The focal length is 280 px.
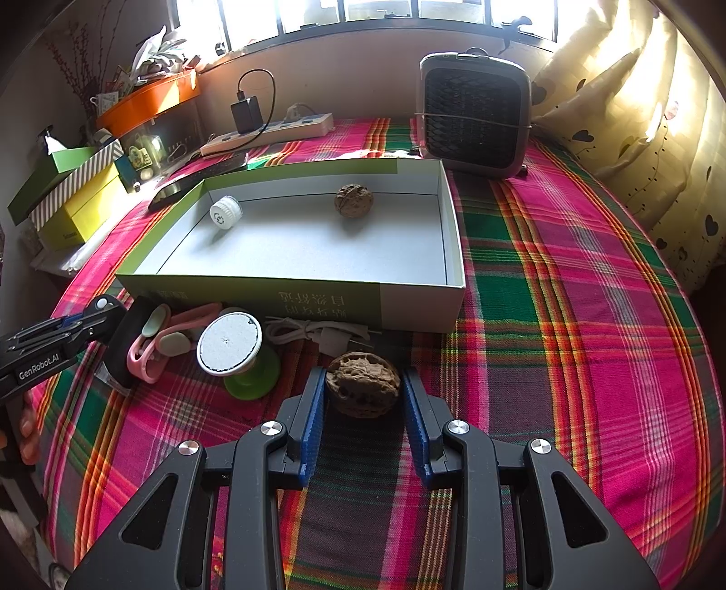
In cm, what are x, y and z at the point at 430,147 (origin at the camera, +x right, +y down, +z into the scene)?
(7.1, -16.1, 24.9)

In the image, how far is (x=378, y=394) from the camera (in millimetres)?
105

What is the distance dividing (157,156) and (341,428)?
26.07 inches

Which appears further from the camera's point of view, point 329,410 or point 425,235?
point 425,235

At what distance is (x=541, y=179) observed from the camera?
258 millimetres

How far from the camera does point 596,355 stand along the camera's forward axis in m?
0.120

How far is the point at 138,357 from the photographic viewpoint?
0.431 ft

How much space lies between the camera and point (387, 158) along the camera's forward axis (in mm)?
209

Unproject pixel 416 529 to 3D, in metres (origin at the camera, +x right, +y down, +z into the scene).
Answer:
(0.023, 0.091, 0.084)

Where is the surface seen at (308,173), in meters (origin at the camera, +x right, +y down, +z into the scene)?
(-0.047, -0.118, 0.229)

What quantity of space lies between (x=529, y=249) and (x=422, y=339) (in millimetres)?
116

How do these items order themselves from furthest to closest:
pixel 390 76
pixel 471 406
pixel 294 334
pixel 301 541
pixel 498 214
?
1. pixel 390 76
2. pixel 498 214
3. pixel 294 334
4. pixel 471 406
5. pixel 301 541

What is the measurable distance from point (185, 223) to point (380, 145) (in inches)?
10.34

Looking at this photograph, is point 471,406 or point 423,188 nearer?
point 471,406

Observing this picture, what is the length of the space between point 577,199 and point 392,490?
0.333m

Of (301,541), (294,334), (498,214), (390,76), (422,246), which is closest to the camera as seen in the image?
(301,541)

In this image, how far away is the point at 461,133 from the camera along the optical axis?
22.4 centimetres

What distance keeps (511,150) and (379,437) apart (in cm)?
26.7

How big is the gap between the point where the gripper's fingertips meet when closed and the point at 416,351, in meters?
0.031

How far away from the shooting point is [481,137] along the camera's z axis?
0.217m

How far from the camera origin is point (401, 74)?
394mm

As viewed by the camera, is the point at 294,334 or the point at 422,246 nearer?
the point at 294,334

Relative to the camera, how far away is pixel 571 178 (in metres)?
0.269

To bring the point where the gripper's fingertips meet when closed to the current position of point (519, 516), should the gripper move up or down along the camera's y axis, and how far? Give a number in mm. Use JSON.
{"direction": "down", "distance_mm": 23}

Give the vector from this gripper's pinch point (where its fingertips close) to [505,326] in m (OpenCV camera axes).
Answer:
(0.080, -0.024, 0.012)

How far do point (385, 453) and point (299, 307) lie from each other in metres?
0.082

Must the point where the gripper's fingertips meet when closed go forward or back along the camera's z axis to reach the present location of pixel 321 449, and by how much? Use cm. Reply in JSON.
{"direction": "back", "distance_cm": 1.8}
